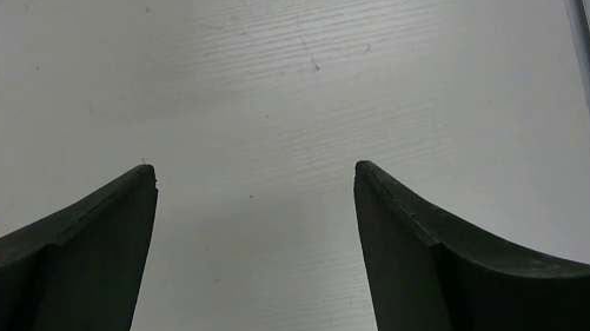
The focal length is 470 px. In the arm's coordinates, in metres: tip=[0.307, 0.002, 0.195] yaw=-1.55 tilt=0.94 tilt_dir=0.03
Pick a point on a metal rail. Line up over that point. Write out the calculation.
Metal rail: at (587, 4)
Spot straight below the gripper: (270, 156)
Offset right in the picture ≈ 0.221 m
Offset up in the picture ≈ 0.101 m
Picture right, in the arm's axes = (cos(yaw), sin(yaw)) = (cos(-1.55), sin(-1.55)) = (0.021, -1.000)
Picture up, in the arm's axes = (-sin(yaw), cos(yaw)) = (1.000, 0.021)
Move = offset right × picture right + offset up × picture up = 0.221 × (0.021, -1.000) + 0.101 × (1.000, 0.021) = (0.106, -0.219) m
Target = tip + move = (0.307, 0.002) + (0.106, -0.219) = (0.413, -0.217) m
Length of the move = √(0.106² + (-0.219)²) = 0.243 m
Lined up already (within 0.02 m)? 0.243 ≥ 0.02, so no
